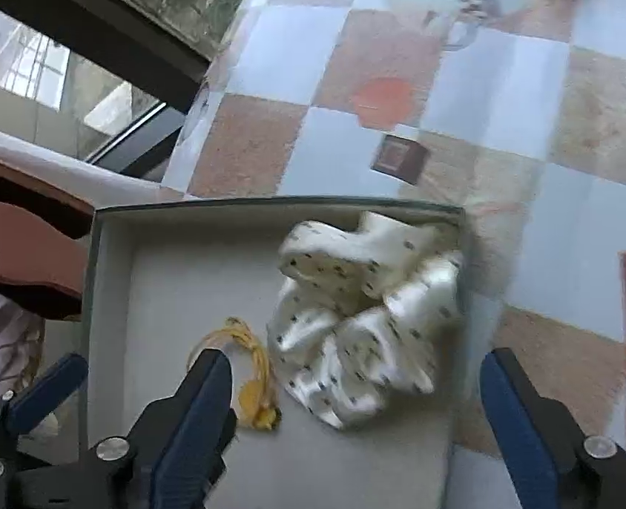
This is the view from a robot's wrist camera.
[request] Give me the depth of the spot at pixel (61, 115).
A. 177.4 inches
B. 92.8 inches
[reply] B. 92.8 inches
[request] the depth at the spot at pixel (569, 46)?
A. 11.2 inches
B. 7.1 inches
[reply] B. 7.1 inches
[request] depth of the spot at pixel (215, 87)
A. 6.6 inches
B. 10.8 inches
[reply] B. 10.8 inches
